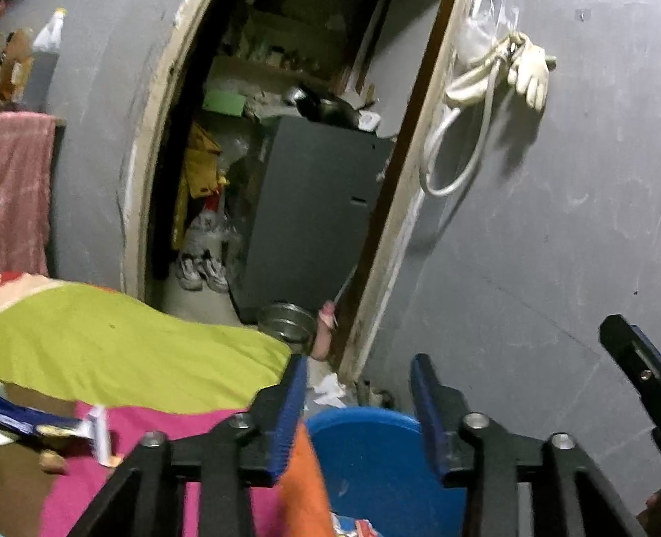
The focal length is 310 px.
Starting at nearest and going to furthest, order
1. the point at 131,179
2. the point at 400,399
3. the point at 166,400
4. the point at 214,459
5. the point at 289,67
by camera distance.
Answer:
the point at 214,459 → the point at 166,400 → the point at 131,179 → the point at 400,399 → the point at 289,67

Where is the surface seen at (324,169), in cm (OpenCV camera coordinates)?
(-2.5, -36.7, 108.6)

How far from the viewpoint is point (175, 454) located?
2.56 inches

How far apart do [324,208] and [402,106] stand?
599mm

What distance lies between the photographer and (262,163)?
1.071m

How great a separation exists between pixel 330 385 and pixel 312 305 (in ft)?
1.260

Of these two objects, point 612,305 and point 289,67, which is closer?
point 612,305

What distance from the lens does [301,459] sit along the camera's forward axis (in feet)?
0.602

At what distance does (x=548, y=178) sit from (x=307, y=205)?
81.4 cm

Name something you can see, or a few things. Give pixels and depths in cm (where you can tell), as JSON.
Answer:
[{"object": "blue-and-white wrapper", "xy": [41, 421]}, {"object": "metal pot", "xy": [284, 320], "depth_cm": 115.7}, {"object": "blue plastic tub", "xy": [379, 457], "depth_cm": 40.5}, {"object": "grey cabinet", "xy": [304, 218], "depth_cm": 113.3}, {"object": "grey wall", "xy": [602, 199], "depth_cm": 40.8}]

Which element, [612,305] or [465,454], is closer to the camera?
[465,454]

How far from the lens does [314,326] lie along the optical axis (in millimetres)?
1129

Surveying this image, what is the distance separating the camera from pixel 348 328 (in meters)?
1.016

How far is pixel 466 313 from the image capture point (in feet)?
2.404

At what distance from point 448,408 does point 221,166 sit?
1.738 m

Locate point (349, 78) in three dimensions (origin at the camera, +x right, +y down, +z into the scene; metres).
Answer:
(0.094, -1.230, 1.684)

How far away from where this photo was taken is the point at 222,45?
1.409 metres

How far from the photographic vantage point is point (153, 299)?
1.209 meters
